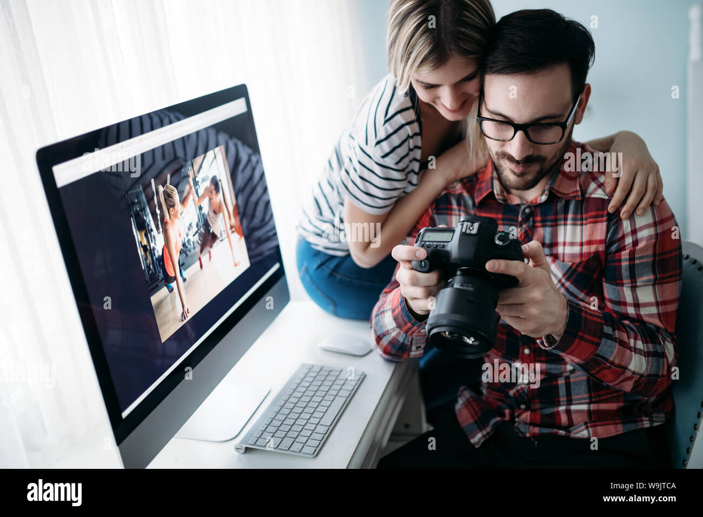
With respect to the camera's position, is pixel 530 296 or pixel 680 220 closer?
pixel 530 296

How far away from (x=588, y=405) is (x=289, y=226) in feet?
4.30

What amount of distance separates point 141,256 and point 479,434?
746mm

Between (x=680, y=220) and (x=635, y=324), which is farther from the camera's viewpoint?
(x=680, y=220)

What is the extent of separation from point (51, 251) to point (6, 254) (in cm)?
10

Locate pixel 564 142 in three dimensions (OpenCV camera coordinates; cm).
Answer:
(42, -23, 109)

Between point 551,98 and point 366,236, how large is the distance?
51 cm

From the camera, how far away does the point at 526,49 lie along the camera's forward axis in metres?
0.98

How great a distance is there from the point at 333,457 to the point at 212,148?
57cm

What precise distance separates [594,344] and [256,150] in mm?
752

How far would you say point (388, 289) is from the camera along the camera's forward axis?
1.23 metres

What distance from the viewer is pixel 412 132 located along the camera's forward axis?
120cm

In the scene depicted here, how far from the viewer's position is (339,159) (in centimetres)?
143

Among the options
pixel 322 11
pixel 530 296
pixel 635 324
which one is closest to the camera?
pixel 530 296

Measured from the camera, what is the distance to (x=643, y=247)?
993 millimetres

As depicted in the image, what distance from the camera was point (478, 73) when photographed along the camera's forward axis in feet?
3.54

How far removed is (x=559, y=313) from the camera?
0.89m

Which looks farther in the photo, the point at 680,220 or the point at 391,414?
the point at 680,220

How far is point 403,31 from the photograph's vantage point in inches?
42.1

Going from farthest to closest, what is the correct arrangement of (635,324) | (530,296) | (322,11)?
1. (322,11)
2. (635,324)
3. (530,296)

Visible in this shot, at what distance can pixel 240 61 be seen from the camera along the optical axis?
5.69 ft

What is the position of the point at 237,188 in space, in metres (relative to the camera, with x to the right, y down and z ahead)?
(-0.22, -0.14, 1.07)

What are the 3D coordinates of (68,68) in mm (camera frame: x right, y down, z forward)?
(-569, -382, 1098)
